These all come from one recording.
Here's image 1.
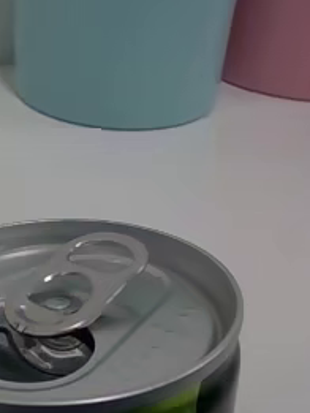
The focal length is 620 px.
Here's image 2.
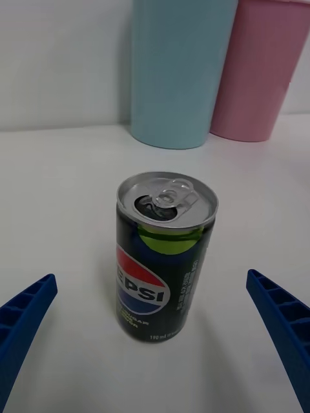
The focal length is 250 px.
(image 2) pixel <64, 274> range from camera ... 8.1 in
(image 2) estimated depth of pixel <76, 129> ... 19.4 in
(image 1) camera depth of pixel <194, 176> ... 14.4 in
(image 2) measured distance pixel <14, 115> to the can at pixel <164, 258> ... 18.0 in
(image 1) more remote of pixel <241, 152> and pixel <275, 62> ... pixel <275, 62>
